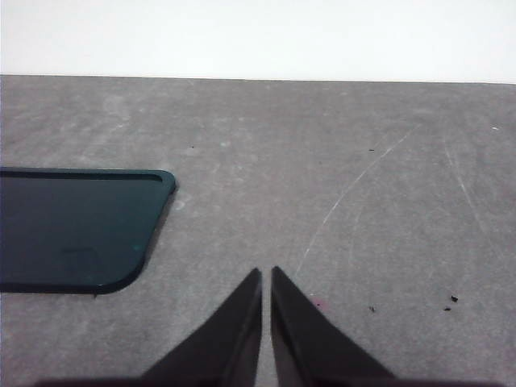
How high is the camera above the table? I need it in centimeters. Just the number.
20.6
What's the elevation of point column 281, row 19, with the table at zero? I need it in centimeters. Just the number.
10.5
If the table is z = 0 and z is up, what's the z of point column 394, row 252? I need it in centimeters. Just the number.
0.0
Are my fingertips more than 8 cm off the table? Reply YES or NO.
YES
